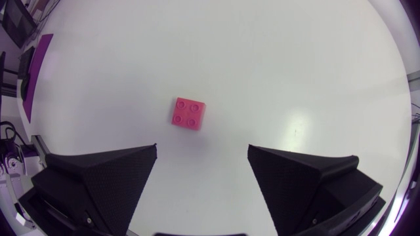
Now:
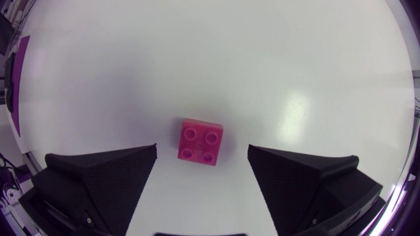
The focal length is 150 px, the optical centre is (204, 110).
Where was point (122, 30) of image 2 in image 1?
[142, 39]
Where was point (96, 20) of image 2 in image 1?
[121, 29]
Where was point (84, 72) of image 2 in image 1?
[109, 66]
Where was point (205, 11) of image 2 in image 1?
[199, 29]
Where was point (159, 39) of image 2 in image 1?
[168, 46]
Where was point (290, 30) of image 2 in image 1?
[261, 40]
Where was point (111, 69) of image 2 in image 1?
[131, 65]
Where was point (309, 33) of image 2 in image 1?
[278, 40]
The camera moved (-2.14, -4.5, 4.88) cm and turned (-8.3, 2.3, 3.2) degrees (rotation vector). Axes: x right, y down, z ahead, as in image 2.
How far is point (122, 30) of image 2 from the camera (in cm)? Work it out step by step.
Match in image 1: (142, 39)
Lens distortion: too large to triangulate
Estimated depth ≈ 12.9 cm
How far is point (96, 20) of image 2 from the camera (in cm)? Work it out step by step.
Match in image 1: (121, 29)
Lens distortion: too large to triangulate
Estimated depth ≈ 13.1 cm
